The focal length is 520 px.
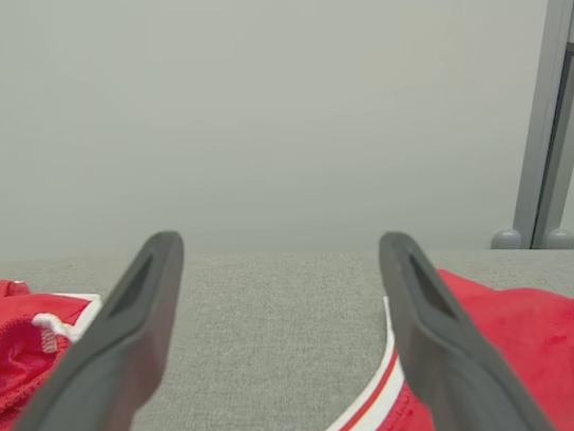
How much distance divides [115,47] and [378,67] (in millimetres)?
332

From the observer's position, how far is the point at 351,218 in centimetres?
72.5

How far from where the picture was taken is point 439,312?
8.3 cm

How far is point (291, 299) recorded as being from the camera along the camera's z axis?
14.44 inches

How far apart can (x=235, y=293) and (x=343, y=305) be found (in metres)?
0.081

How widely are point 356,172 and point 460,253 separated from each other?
0.932 feet

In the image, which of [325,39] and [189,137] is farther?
[189,137]

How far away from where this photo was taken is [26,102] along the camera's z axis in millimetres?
697

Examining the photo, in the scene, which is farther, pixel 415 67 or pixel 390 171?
pixel 390 171

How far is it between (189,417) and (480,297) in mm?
183

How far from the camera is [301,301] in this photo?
14.27 inches

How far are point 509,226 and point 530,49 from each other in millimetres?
239

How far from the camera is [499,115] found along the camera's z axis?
0.646 meters

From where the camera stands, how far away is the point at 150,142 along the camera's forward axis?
705mm

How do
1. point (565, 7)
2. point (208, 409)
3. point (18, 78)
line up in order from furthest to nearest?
point (18, 78), point (565, 7), point (208, 409)

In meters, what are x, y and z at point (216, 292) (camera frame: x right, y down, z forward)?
(-0.052, 0.057, 0.384)

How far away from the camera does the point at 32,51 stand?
2.183 feet

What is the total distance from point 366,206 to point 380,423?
19.13 inches

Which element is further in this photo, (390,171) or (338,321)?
(390,171)

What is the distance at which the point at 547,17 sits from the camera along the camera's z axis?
592mm

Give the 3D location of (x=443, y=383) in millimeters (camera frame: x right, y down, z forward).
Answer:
(23, 24, 74)

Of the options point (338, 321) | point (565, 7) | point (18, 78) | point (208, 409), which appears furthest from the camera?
point (18, 78)

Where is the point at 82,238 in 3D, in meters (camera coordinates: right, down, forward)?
(-0.307, 0.035, 0.783)
